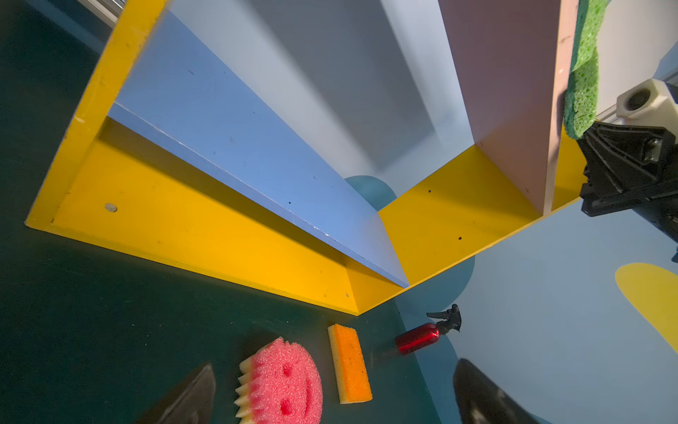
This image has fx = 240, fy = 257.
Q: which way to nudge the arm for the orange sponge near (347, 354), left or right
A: My answer: right.
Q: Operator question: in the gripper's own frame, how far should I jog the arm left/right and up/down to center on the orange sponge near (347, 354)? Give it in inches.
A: Move the gripper 1.1 in right and 10.5 in down.
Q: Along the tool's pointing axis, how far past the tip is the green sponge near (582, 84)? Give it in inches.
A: About 7.0 in, forward only.
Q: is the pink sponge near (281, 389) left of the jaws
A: Yes.
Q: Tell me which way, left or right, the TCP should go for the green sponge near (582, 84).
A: For the green sponge near (582, 84), it's right.
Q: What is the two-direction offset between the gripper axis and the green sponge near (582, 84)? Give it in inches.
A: In the gripper frame, pointing the fingers straight at the green sponge near (582, 84) calls for a shift of 8.7 in right and 4.1 in up.
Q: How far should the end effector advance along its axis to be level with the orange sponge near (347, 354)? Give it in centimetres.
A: Estimated 21.7 cm.
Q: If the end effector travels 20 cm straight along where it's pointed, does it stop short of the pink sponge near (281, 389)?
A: No.
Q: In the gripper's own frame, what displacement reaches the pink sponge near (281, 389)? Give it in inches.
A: The fingertips will meet the pink sponge near (281, 389) after a gripper-frame move of 2.1 in left, 6.5 in down and 3.9 in forward.
